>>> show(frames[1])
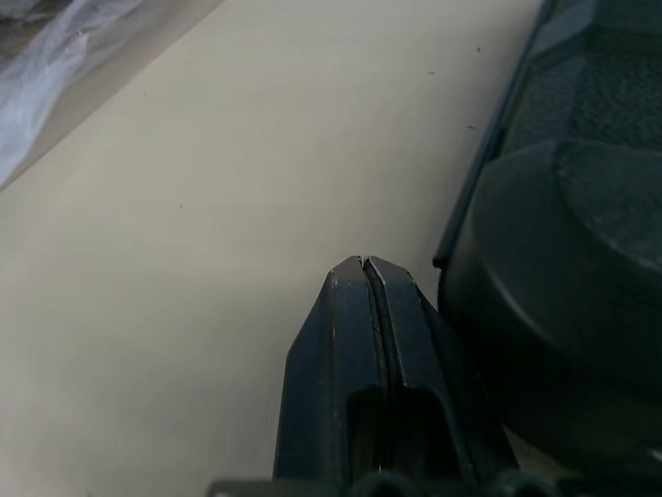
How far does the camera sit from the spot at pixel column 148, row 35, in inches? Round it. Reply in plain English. Estimated at 8 in.
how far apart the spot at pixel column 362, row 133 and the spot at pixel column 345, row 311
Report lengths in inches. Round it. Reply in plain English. Around 4 in.
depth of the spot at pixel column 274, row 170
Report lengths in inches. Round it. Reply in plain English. Somewhere near 6 in.
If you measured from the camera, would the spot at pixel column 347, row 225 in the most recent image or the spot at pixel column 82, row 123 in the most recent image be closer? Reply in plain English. The spot at pixel column 347, row 225 in the most recent image, by the look of it.
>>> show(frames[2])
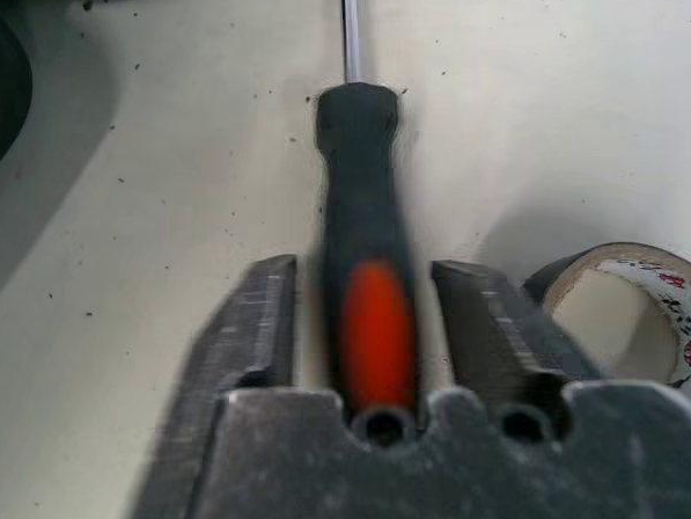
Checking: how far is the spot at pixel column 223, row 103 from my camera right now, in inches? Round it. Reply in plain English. Estimated at 5 in.
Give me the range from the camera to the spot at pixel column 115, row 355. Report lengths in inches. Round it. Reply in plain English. It's 4 in away.
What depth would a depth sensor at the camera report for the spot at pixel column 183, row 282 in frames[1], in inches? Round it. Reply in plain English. Depth: 5 in.
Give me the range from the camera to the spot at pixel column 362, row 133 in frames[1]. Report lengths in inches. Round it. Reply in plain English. The camera is 6 in from the spot at pixel column 362, row 133 in frames[1].
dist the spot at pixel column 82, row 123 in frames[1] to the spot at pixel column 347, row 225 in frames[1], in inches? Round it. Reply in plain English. Close to 6 in.
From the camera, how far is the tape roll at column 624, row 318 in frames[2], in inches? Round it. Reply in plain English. About 5 in from the camera.
